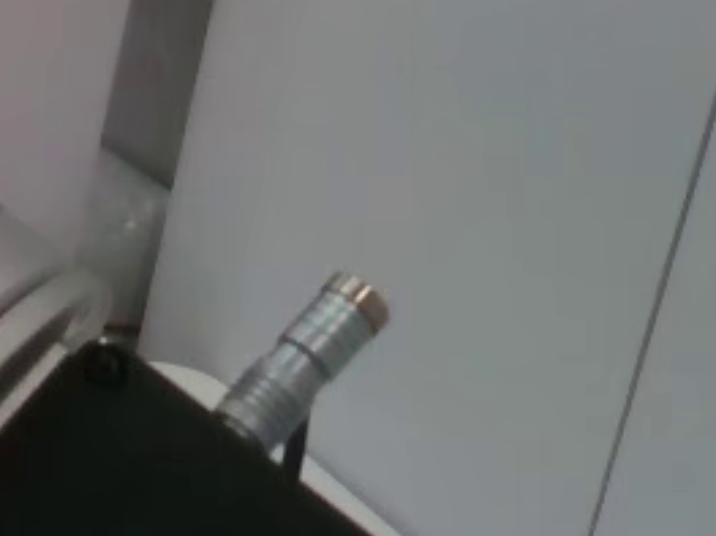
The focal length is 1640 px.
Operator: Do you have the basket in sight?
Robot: no
